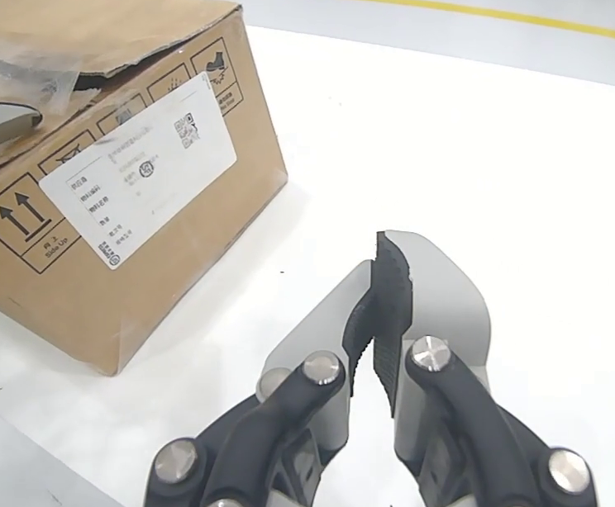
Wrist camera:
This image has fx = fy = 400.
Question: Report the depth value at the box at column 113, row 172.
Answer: About 27 cm.

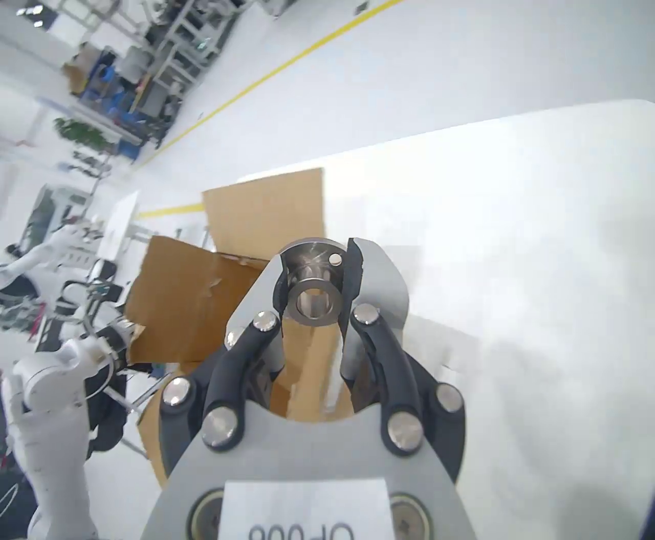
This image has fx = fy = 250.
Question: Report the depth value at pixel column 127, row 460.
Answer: About 207 cm.

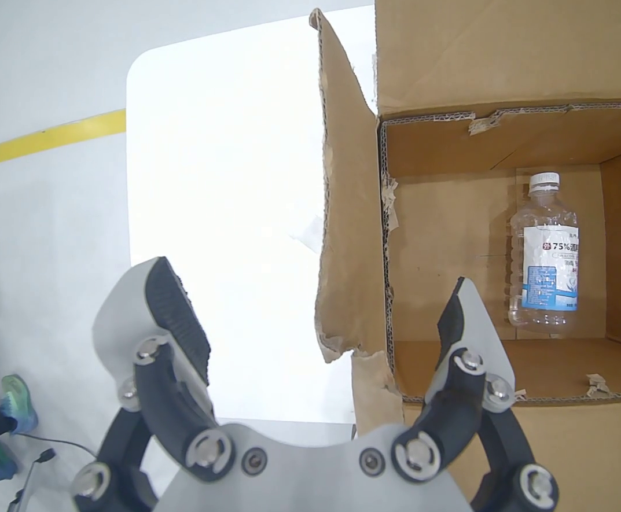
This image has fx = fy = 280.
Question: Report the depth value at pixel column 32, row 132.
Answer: About 124 cm.

